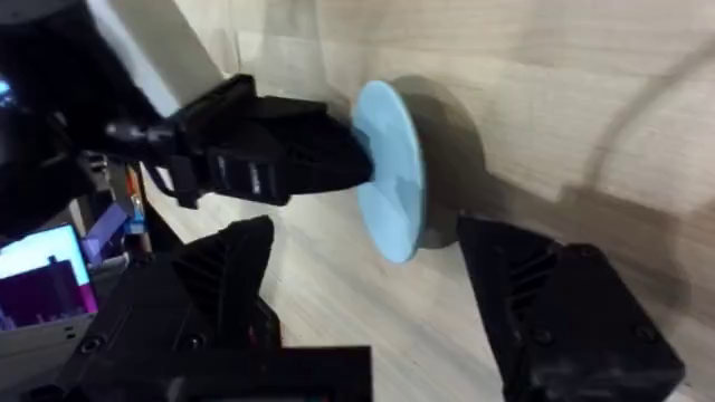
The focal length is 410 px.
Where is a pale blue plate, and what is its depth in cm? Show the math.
Location: (391, 195)
Endpoints: (383, 82), (397, 261)
Size in pixels = sqrt((397 - 383)**2 + (261 - 82)**2) = 180 px
True size ~ 11.1 cm
Depth = focal length * true size / size in pixels = 410 * 11.1 / 180 = 25.3 cm
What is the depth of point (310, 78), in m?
0.337
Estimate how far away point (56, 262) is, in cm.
173.6
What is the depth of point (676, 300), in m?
0.168
